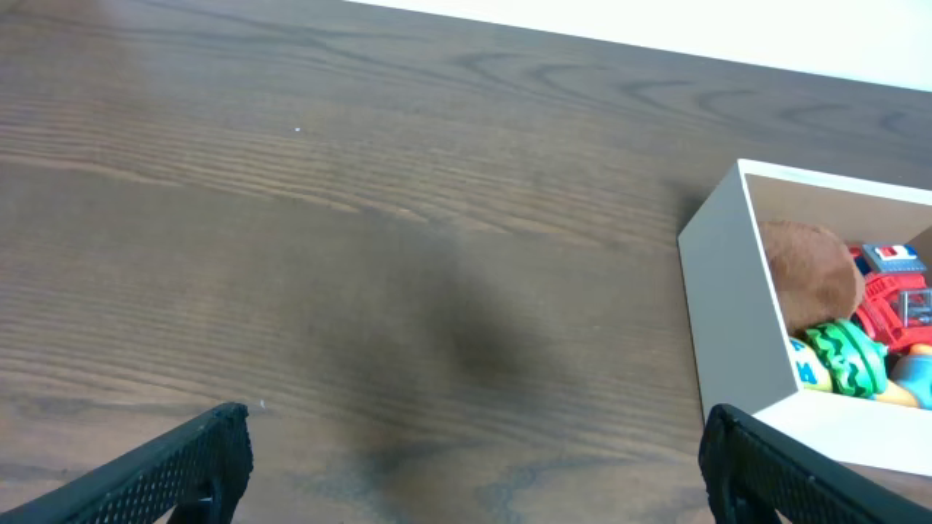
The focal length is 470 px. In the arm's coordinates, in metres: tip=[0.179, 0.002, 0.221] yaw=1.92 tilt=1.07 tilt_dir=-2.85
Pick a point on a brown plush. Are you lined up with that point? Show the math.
Brown plush: at (813, 270)
Where the gripper would land if lowered straight down: below the picture
Gap right in the picture: about 0.257 m
Gap up in the picture: about 0.159 m
Picture right, in the arm's axes = (cos(yaw), sin(yaw)) = (cos(1.92), sin(1.92)) = (-0.342, 0.940)
Picture up, in the arm's axes = (-sin(yaw), cos(yaw)) = (-0.940, -0.342)
Move = gap right * picture right + gap up * picture up = 0.257 * (-0.342, 0.940) + 0.159 * (-0.940, -0.342) = (-0.237, 0.187) m
New position = tip + move = (0.179, 0.002) + (-0.237, 0.187) = (-0.058, 0.189) m
Length of the move = sqrt((-0.237)^2 + 0.187^2) = 0.302 m
Lined up (within 0.02 m)? 0.302 >= 0.02, so no
